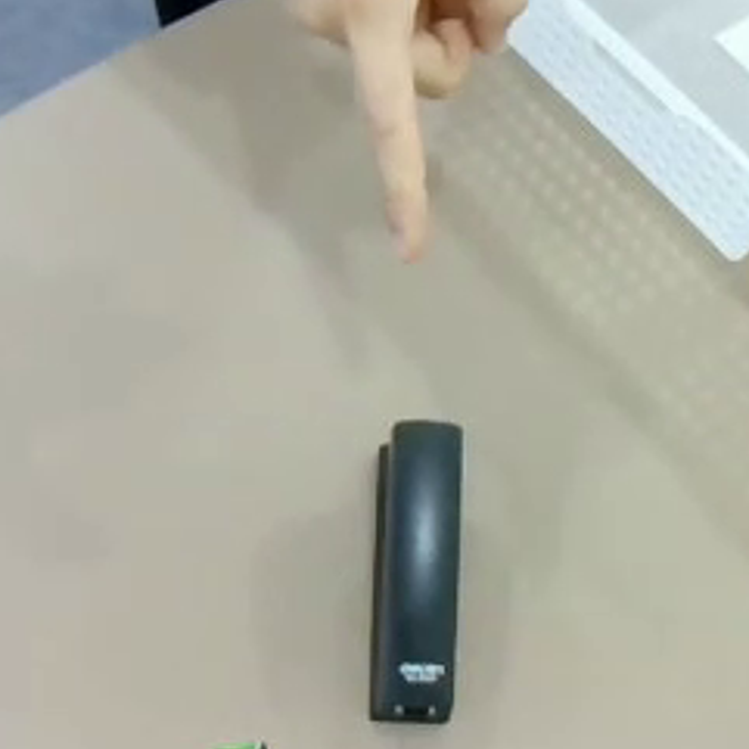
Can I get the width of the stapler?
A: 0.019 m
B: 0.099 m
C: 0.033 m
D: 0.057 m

C

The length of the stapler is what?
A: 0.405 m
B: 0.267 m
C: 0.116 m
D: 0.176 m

C

